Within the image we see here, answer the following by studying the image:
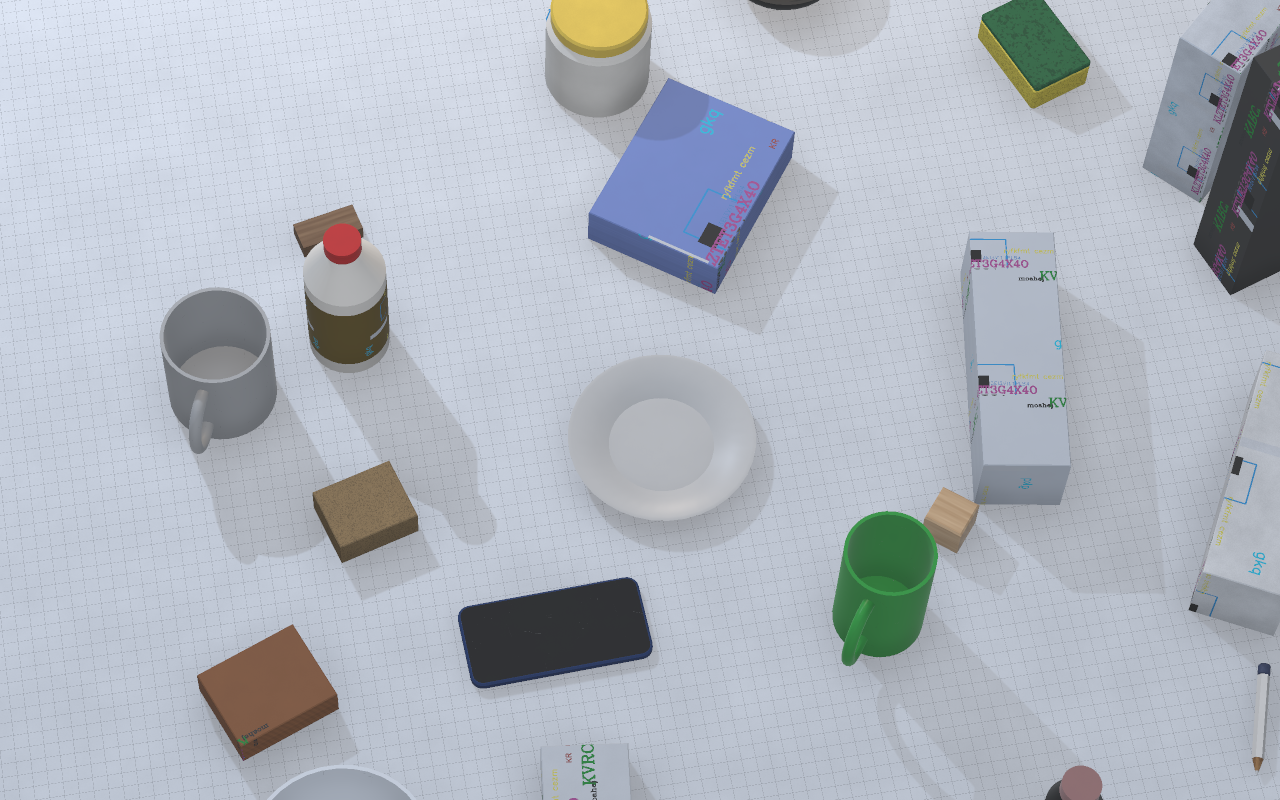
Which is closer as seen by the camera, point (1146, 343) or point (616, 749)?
point (616, 749)

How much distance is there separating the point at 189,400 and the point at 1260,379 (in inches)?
33.72

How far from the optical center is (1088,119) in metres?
3.089

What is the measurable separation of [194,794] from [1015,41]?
95.6 centimetres

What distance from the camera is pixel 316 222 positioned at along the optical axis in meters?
2.997

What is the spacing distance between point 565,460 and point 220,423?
27.9cm

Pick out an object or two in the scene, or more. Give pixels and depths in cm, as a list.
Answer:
- jar [598, 54]: 299.0 cm
- box [1014, 369]: 288.9 cm

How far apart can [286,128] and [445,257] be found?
0.186 m

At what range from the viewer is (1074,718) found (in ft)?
9.248

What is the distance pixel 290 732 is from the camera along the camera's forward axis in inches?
109.64

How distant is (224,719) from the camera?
2.764m

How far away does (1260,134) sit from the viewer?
111.50 inches

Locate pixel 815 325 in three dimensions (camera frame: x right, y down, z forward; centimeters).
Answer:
(14.5, -6.2, 298.2)

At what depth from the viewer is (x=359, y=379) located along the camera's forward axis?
2944 millimetres

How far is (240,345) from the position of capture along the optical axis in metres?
2.945

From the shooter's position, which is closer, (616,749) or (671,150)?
(616,749)

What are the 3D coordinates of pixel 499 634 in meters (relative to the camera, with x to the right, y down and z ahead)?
(-0.110, 0.184, 2.828)
